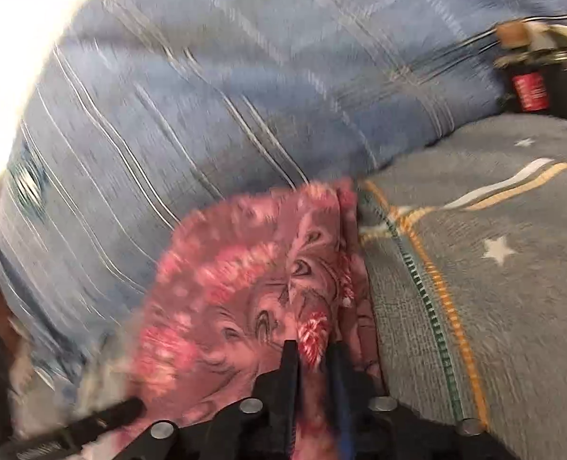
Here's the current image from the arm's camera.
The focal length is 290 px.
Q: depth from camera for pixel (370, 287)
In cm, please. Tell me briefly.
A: Somewhere near 15.5 cm.
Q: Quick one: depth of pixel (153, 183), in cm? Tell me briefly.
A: About 32.6 cm.
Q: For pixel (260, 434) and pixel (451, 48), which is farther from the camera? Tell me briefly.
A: Pixel (451, 48) is more distant.
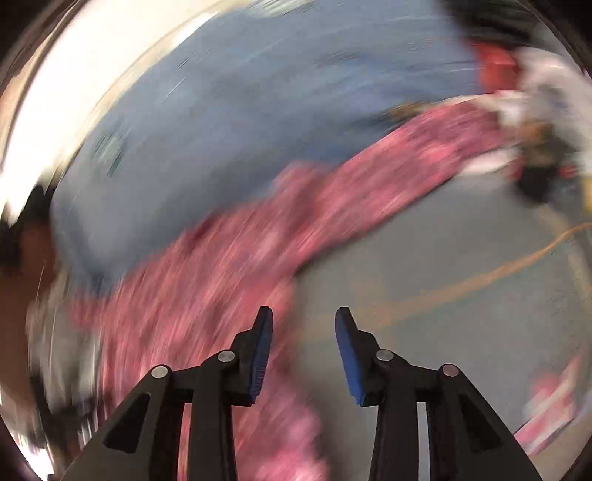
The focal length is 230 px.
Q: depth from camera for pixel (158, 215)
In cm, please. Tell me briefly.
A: Somewhere near 45.9 cm.
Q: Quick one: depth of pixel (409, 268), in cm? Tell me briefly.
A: About 19.9 cm.
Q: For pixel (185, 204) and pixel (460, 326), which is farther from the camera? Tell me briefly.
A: Pixel (185, 204) is more distant.
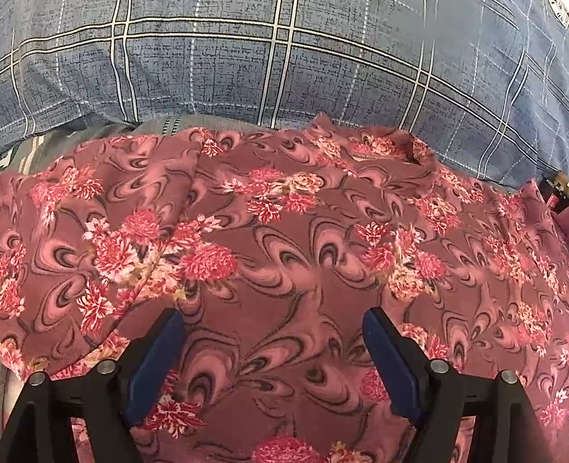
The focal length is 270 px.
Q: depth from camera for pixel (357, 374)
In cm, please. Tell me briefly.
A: Somewhere near 10.4 cm.
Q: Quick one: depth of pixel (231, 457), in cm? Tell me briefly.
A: About 7.3 cm.
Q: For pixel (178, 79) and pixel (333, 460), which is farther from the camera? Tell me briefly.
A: Pixel (178, 79) is more distant.
